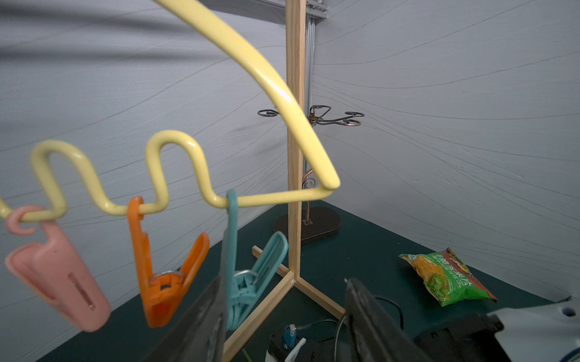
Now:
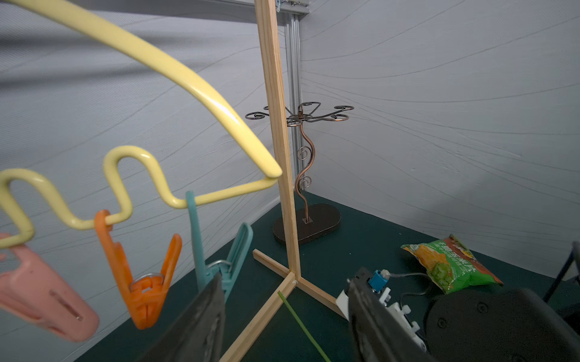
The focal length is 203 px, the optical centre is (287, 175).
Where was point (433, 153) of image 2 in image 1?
[437, 167]
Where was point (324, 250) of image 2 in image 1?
[323, 252]
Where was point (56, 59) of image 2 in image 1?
[79, 36]
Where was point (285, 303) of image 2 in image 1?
[282, 301]
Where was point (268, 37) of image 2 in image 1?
[295, 37]
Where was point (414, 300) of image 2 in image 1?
[410, 309]
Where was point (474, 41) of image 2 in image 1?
[487, 62]
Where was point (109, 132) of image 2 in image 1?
[123, 114]
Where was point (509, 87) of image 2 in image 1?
[517, 110]
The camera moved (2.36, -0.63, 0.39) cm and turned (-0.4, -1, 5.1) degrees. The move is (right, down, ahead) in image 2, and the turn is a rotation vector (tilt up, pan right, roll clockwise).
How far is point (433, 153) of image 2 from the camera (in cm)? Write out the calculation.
Same point in image 1: (437, 167)
Lens distortion: small
With the camera's turn undone = (437, 167) rotated by (0.4, 1, -5.1) degrees = (441, 152)
Disparity in x = 441 - 433 = 8 px, too small to triangulate
Depth by eye ~ 51.5 cm
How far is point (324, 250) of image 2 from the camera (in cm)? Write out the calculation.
Same point in image 1: (323, 252)
Lens distortion: small
With the camera's turn undone = (323, 252) rotated by (0.4, 1, -5.1) degrees = (333, 247)
Disparity in x = 333 - 324 = 9 px, too small to triangulate
Depth by eye ~ 54.2 cm
